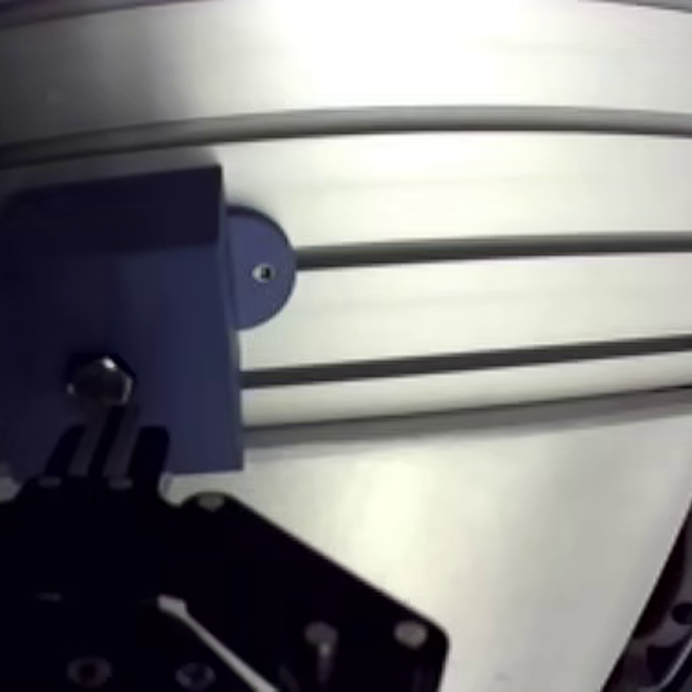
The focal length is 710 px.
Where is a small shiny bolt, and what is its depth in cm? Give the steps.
Position in the image: (102, 383)
Opposite edges: (76, 369), (129, 395)
Apparent size = sqrt((129 - 76)^2 + (395 - 369)^2) = 59 px
Physical size ≈ 1.6 cm
Distance = focal length * physical size / apparent size = 710 * 1.6 / 59 = 19.3 cm
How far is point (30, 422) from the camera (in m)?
0.20
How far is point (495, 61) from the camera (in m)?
0.21
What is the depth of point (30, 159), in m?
0.23
